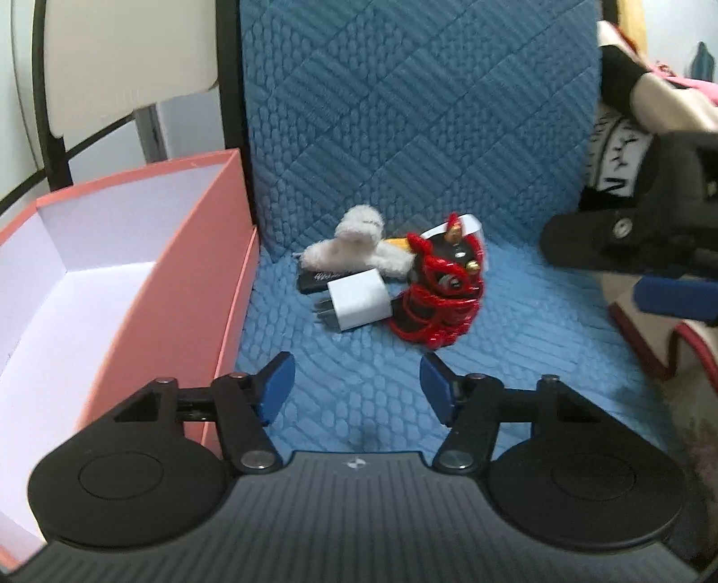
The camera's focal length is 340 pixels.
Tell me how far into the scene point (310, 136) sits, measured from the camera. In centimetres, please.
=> 28.6
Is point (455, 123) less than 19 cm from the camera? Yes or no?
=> no
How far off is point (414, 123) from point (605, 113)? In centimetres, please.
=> 26.7
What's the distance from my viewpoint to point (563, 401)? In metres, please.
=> 0.079
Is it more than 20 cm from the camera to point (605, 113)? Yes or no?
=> yes
